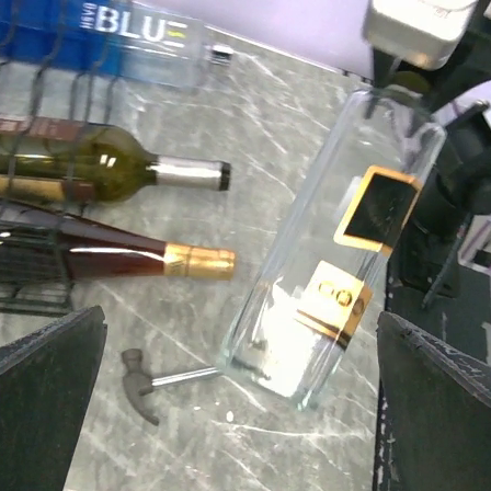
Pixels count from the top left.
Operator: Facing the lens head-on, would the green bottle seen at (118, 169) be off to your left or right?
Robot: right
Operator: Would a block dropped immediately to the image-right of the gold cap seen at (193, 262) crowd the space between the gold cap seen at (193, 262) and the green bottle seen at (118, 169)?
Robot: no
